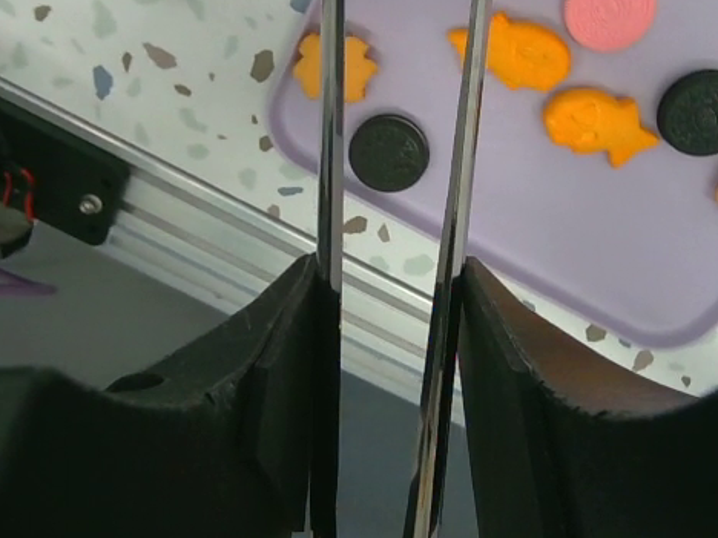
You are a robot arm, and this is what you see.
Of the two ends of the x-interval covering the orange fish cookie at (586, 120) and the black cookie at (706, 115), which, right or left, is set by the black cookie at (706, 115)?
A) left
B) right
B
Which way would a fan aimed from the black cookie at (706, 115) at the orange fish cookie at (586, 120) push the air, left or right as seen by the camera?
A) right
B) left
B
